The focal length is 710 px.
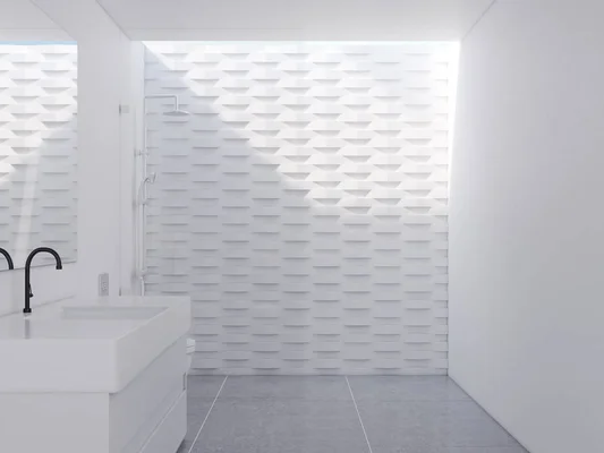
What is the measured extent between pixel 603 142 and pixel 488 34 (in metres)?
2.11

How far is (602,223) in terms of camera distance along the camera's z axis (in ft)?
10.5

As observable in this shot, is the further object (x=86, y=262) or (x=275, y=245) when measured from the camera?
(x=275, y=245)

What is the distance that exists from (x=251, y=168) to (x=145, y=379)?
324cm

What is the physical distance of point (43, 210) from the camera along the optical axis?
3.80 meters

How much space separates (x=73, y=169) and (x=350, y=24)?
2444 millimetres

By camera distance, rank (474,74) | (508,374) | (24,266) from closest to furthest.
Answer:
(24,266)
(508,374)
(474,74)

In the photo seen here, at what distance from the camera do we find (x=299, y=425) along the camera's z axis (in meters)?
4.78

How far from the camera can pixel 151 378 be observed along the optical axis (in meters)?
3.36

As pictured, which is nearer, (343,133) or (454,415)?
(454,415)

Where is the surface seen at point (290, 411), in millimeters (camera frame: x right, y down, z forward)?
(-82, 1333, 5113)

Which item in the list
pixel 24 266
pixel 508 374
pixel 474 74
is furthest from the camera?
pixel 474 74

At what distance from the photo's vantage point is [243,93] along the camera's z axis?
6.26m

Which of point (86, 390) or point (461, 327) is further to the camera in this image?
point (461, 327)

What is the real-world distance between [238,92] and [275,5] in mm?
1401

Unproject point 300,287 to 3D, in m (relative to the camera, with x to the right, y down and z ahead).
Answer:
(-0.01, 0.53, 6.22)

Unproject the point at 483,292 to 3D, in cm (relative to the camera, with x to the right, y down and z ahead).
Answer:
(131, 48, 513)

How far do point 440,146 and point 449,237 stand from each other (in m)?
0.81

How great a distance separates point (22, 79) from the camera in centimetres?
352

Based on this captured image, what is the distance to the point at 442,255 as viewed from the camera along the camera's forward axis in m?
6.24

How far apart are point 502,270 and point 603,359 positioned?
1509 millimetres

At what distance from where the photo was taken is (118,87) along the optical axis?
5323 mm

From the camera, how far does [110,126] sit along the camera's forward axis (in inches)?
200
